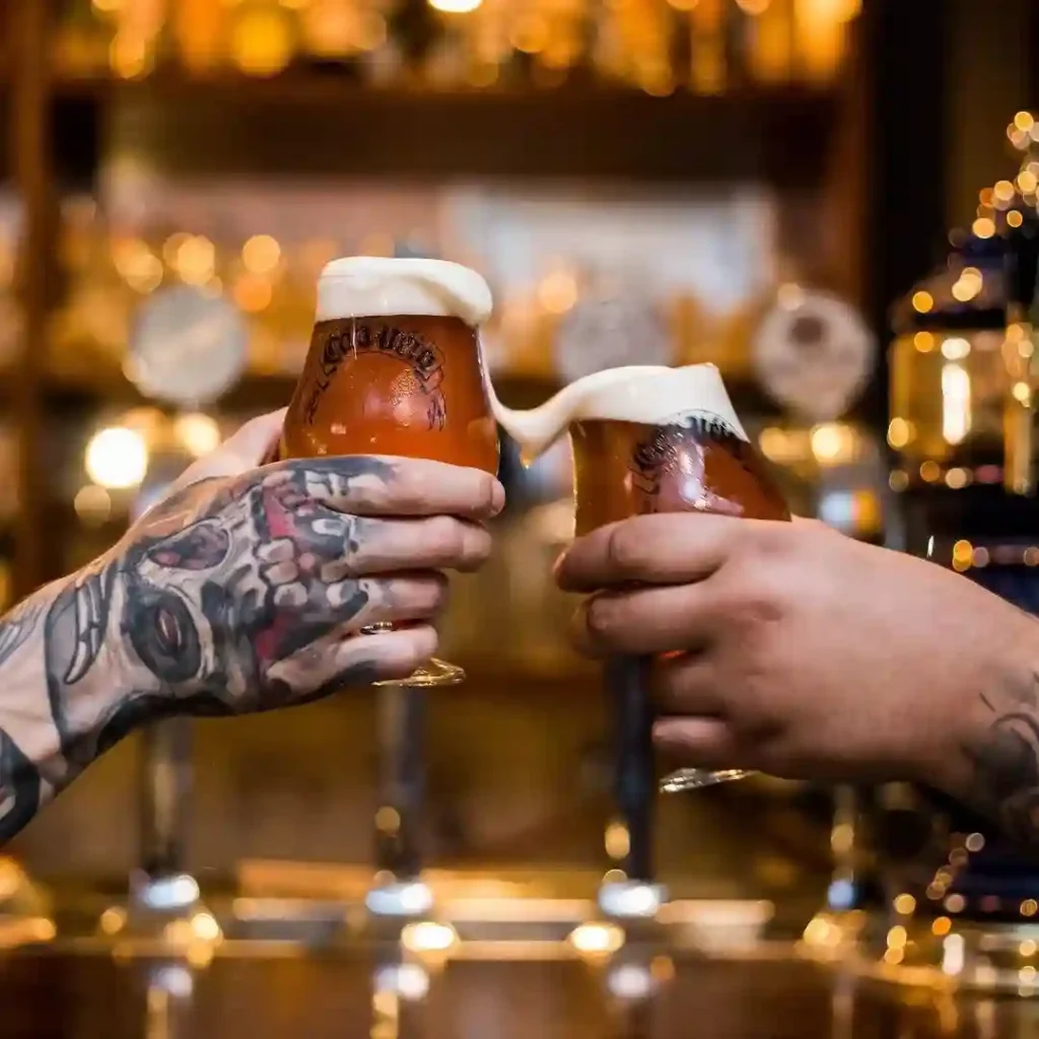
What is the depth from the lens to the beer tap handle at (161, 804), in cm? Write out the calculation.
Edges: (164, 720), (164, 913)
Actual span across the view: about 9.3 cm
Apparent span = 913 - 720 = 193 px
Focal length: about 3010 px
Depth = focal length * actual span / apparent span = 3010 * 9.3 / 193 = 145.0 cm
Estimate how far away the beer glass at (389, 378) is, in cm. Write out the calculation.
Edges: (280, 445), (500, 448)
Actual span across the view: about 8.4 cm
Apparent span = sqrt((500 - 280)^2 + (448 - 445)^2) = 220 px
Depth = focal length * actual span / apparent span = 3010 * 8.4 / 220 = 114.9 cm
